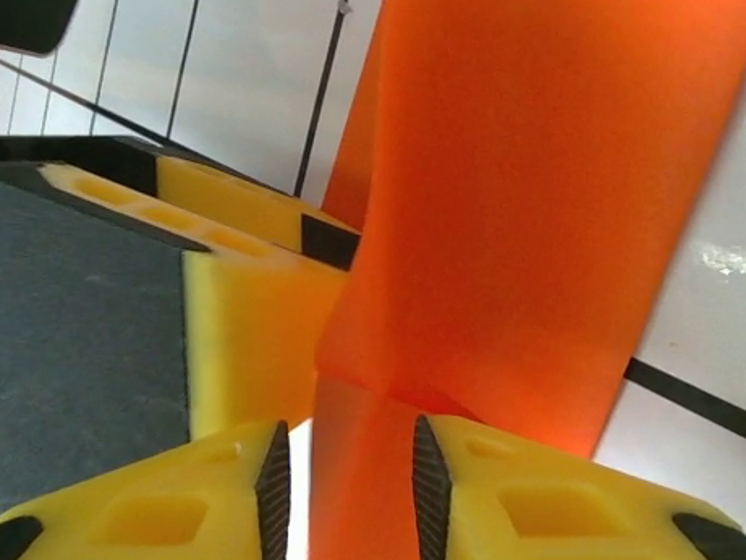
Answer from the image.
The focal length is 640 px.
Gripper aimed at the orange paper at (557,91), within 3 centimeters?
No.
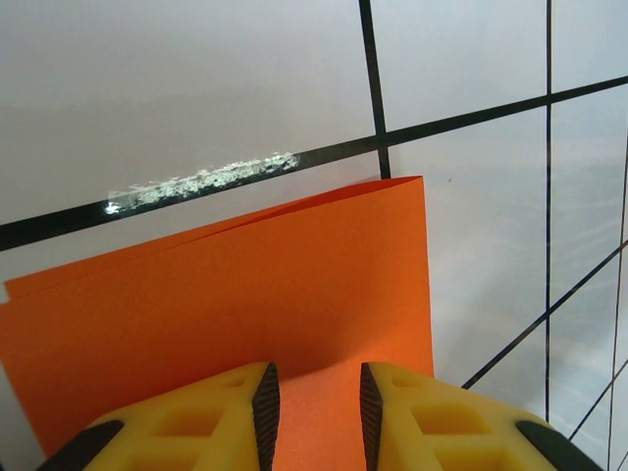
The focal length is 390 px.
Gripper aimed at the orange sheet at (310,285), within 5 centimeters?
Yes.
